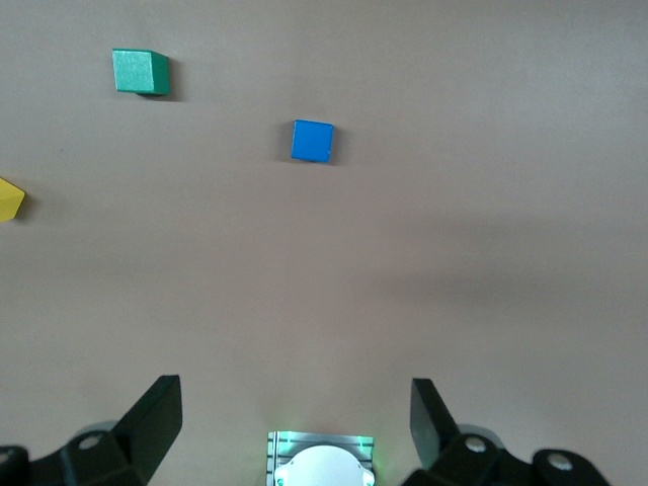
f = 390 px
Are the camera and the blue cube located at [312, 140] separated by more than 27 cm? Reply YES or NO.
YES

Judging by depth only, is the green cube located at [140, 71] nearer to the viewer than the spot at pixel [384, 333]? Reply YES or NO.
YES

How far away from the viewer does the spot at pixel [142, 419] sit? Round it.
Approx. 12 cm

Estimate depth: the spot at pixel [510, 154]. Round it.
Approx. 56 cm

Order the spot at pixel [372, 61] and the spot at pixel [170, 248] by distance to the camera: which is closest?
The spot at pixel [372, 61]

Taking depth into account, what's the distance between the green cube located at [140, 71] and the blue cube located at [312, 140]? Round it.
Approx. 23 cm

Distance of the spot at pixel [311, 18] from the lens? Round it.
Approx. 51 cm

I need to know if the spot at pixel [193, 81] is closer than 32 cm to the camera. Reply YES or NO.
NO

